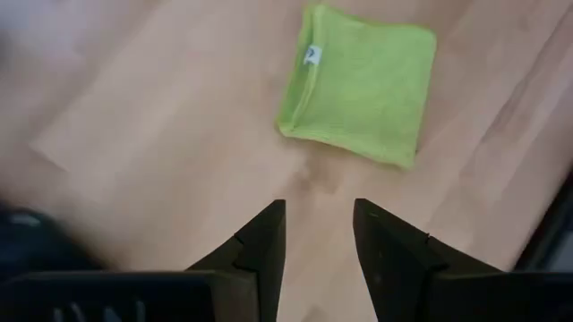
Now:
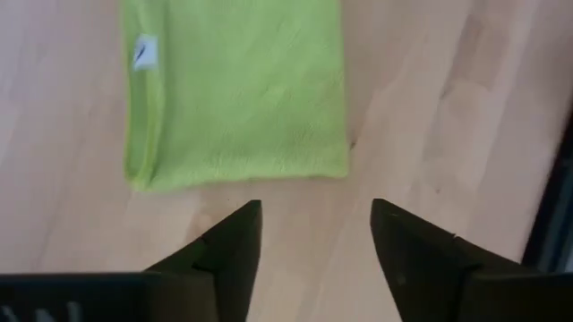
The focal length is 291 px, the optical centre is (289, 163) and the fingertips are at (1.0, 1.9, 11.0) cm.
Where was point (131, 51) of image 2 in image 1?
[301, 52]
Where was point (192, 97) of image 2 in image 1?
[329, 90]
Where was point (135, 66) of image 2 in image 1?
[304, 61]
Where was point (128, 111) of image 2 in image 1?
[284, 86]
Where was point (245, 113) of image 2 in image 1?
[357, 109]
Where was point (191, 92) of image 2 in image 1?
[328, 87]
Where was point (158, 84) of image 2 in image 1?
[314, 75]
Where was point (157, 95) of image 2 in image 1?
[311, 81]
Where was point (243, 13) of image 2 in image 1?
[373, 51]
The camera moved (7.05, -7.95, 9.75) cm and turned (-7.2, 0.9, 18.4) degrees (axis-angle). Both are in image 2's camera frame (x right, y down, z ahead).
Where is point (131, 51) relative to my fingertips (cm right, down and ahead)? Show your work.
Same point in image 1: (301, 52)
Lens distortion: small
With the camera's turn undone = (301, 52) rotated by (7.2, -0.9, -18.4) degrees = (253, 11)
Shift in x = 253 - 131 = 122 px
Pixels from centre = 253 - 289 = -36 px
Depth = (focal length · move right - pixels from centre · move ahead) / shift = (291 · 7.05 - (-36) · 9.75) / 122 = (2051.55 - (-351)) / 122 = 2402.55 / 122 = 19.7 cm
Right of the camera ≈ -10.8 cm
Down from the camera ≈ -7.7 cm
Offset = (right, down, depth) - fingertips = (-10.8, -7.7, 19.7) - (1.0, 1.9, 11.0) = (-11.8, -9.6, 8.7) cm
Between the fingers? no
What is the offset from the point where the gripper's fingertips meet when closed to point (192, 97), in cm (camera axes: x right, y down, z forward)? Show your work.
Same point in image 1: (329, 90)
Lens distortion: small
With the camera's turn undone = (329, 90) rotated by (7.2, -0.9, -18.4) degrees = (294, 42)
Shift in x = 294 - 192 = 102 px
Pixels from centre = 294 - 289 = 5 px
Depth = (focal length · move right - pixels from centre · move ahead) / shift = (291 · 7.05 - 5 · 9.75) / 102 = (2051.55 - 48.75) / 102 = 2002.8 / 102 = 19.6 cm
Right of the camera = (x - centre x) · depth / focal length = (192 - 289) · 19.6 / 291 = -6.5 cm
Down from the camera = (y - centre y) · depth / focal length = (97 - 163) · 19.6 / 291 = -4.4 cm
Offset = (right, down, depth) - fingertips = (-6.5, -4.4, 19.6) - (1.0, 1.9, 11.0) = (-7.5, -6.3, 8.6) cm
Between the fingers? no
